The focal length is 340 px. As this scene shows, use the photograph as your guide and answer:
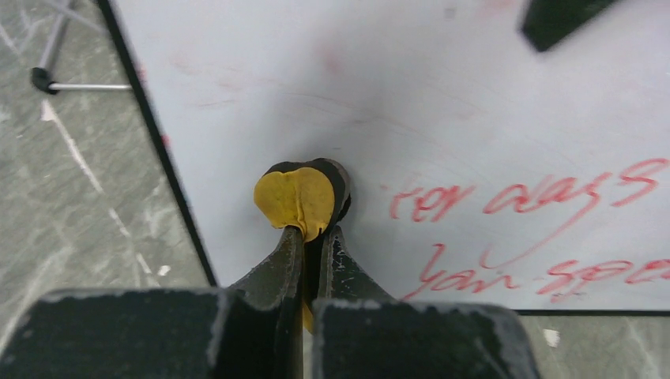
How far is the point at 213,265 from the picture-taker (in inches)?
7.14

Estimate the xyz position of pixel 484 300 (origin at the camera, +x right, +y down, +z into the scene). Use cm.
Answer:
(8.8, 6.4, 19.8)

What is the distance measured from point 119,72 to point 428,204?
0.27m

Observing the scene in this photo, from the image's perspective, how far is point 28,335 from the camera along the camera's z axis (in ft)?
0.10

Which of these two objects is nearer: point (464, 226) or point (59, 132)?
point (464, 226)

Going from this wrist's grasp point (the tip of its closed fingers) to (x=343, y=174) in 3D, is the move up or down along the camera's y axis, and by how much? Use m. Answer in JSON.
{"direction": "up", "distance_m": 0.024}

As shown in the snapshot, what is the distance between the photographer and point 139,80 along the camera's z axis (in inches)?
4.72

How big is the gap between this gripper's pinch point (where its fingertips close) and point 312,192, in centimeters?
3.1

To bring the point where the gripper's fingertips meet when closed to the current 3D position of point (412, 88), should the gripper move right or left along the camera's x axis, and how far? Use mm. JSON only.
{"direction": "right", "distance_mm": 34}

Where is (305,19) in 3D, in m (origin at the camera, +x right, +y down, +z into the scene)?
(-0.009, -0.055, 0.108)

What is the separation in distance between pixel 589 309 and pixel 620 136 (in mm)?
123

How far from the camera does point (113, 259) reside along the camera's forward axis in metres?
0.22

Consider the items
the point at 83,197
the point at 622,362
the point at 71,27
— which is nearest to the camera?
the point at 622,362

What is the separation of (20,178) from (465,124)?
0.30 metres

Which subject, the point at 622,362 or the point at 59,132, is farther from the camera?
the point at 59,132

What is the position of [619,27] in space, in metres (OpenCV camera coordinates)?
(0.091, -0.053, 0.108)

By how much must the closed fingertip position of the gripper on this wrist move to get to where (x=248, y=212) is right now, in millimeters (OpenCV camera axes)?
(-34, -8, 9)

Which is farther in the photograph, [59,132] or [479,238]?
[59,132]

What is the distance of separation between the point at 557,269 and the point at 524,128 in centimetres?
9.5

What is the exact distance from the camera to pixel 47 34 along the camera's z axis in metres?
0.29

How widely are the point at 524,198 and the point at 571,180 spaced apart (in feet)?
0.07

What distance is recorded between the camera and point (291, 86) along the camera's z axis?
12.2cm

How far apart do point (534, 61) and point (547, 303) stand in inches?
5.95

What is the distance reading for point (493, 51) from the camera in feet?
0.37

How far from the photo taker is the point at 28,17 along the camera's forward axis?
0.29 meters

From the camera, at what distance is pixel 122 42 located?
0.11 metres

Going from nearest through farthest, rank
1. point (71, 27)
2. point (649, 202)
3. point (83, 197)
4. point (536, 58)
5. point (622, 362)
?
point (536, 58) < point (649, 202) < point (622, 362) < point (83, 197) < point (71, 27)
